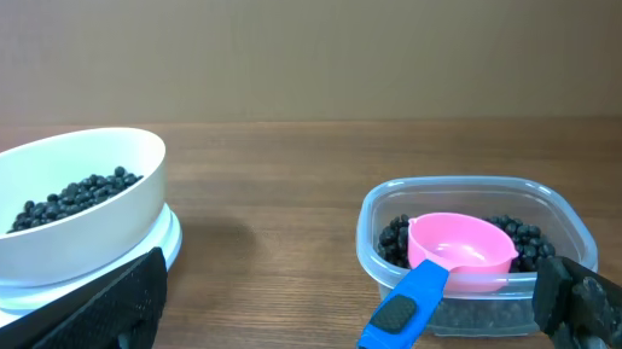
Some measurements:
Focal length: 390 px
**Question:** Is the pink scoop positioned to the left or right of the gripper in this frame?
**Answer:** right

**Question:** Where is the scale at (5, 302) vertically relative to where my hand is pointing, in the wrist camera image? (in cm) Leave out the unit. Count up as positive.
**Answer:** -16.0

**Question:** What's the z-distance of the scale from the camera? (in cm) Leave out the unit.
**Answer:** 28.2

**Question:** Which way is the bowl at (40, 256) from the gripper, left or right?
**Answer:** left

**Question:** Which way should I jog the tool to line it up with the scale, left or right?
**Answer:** left

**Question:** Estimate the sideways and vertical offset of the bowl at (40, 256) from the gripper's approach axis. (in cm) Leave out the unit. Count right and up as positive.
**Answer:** (-21.4, -11.4)

